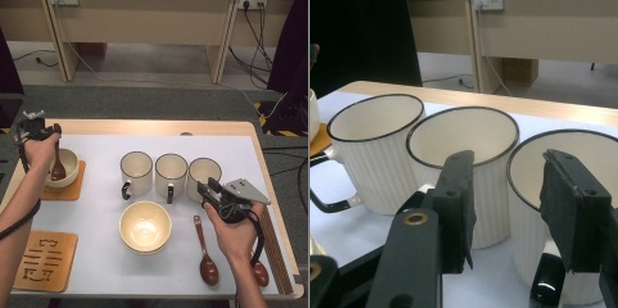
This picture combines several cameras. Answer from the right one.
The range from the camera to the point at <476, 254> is 0.238 metres.
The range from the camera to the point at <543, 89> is 2.035 metres.
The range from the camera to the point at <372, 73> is 1.604 metres.
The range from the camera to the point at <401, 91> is 0.609 metres.
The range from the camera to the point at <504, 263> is 0.227 metres.
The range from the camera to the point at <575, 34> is 1.421 metres.
